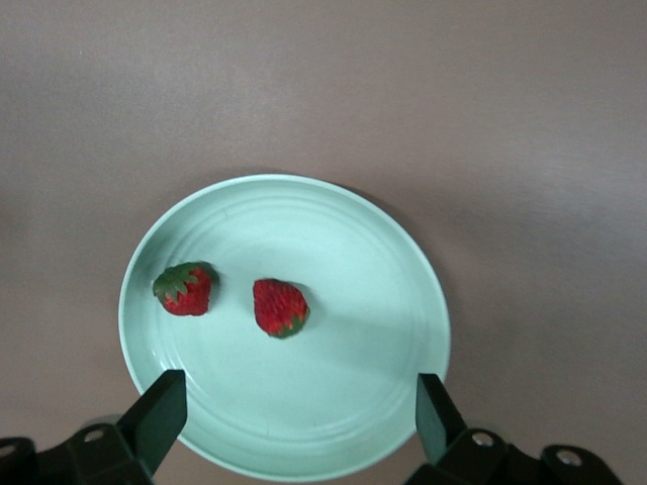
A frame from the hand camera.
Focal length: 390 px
Can you tell how far the point at [89, 412] is from the camera?
I'd estimate 28.8 centimetres.
Do you think the point at [306, 411] or the point at [618, 139] is closer to the camera?
The point at [618, 139] is closest.
What's the spatial distance between the point at [306, 411] and the point at [187, 177]?
I'd say 17.3 centimetres.
what is distance of the point at [403, 410] to the camera
Estimated at 24.3 centimetres.
Distance of the point at [403, 410] relative to the point at [618, 139]?
roughly 20.0 centimetres
Quick one: depth of the point at [367, 460]?
The camera is 24.6 centimetres from the point at [367, 460].
